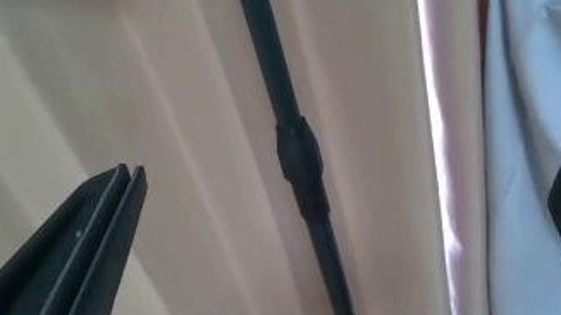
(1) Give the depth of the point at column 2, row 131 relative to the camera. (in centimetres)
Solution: The point at column 2, row 131 sits about 59.1 cm away.
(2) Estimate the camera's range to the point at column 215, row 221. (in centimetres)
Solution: I'd estimate 72.9 cm.
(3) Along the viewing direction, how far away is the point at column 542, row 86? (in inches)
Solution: Close to 25.2 in.
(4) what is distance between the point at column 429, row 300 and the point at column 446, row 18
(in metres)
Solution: Around 0.450 m.
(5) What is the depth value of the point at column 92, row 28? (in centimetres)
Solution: Somewhere near 55.6 cm.
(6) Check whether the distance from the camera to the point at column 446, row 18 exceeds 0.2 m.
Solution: yep
